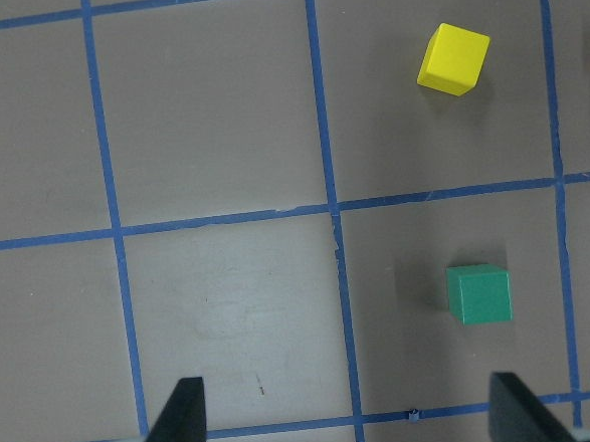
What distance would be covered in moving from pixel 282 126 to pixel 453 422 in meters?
0.379

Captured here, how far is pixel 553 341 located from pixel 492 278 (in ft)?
0.419

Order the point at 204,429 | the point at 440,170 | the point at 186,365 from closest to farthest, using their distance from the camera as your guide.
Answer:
the point at 204,429 < the point at 440,170 < the point at 186,365

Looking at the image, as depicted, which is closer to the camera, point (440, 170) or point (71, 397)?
point (440, 170)

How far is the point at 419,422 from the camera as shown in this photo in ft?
1.701

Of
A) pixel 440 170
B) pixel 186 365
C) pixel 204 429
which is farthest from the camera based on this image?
pixel 186 365

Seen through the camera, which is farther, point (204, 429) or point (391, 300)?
point (391, 300)

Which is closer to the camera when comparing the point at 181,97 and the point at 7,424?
the point at 181,97

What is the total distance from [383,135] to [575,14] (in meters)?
0.236

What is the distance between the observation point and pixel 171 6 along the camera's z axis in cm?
49.9

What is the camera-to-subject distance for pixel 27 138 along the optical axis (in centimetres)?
51.9

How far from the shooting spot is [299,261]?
51.2cm

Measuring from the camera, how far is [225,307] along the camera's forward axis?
52.1cm

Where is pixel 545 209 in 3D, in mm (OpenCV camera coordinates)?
(270, -12, 492)

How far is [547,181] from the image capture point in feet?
1.607

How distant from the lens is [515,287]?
0.501m

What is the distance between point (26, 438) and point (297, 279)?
1.196ft

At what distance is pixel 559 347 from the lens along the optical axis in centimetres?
50.3

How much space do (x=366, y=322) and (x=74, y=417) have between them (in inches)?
13.78

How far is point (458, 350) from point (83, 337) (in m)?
0.420

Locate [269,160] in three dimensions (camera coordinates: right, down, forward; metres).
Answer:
(-0.027, -0.066, 0.506)

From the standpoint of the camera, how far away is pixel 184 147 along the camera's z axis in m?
0.510

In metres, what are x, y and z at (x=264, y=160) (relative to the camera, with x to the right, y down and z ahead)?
(-0.033, -0.066, 0.506)
